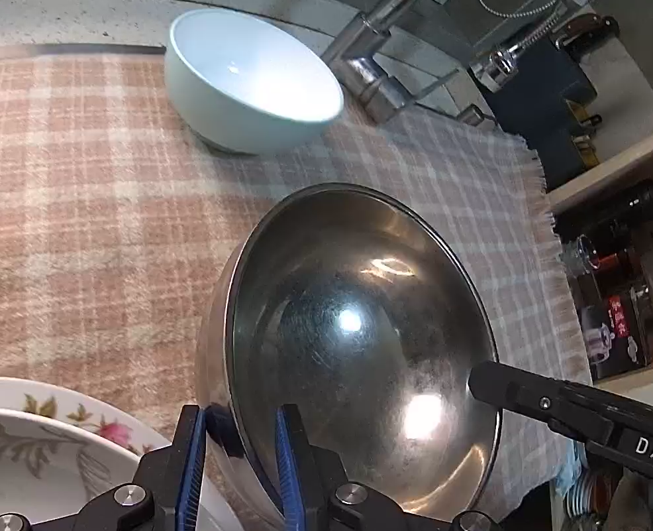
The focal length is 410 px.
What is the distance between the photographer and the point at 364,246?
0.186m

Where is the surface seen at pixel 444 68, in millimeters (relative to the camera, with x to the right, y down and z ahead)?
(210, -329, 613)

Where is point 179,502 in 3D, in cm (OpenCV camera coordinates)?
(-2.9, 4.9, 7.0)

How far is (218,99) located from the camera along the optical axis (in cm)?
18.3

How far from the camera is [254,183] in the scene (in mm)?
250

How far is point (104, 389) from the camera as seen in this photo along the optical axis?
15.5 cm

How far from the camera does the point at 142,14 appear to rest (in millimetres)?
304

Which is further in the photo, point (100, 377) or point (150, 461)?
point (100, 377)

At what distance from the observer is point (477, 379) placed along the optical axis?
183 millimetres

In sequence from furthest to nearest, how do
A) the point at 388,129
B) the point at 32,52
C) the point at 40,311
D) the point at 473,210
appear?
1. the point at 473,210
2. the point at 388,129
3. the point at 32,52
4. the point at 40,311

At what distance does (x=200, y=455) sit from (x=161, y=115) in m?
0.211

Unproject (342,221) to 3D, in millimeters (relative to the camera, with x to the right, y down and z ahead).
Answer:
(7, -19, 174)

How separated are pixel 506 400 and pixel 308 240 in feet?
0.382

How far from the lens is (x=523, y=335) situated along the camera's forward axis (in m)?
0.413

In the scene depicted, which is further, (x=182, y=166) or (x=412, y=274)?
(x=182, y=166)

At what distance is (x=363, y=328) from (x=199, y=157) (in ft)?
0.459

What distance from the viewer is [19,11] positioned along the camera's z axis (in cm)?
22.8

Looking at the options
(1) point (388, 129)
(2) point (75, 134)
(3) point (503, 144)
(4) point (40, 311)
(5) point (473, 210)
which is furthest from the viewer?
(3) point (503, 144)

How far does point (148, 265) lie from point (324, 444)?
11.9cm

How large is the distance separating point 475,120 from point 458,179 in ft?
0.495

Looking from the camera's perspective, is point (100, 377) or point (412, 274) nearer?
point (100, 377)

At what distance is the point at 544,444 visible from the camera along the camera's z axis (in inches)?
15.49

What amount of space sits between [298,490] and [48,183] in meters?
0.188
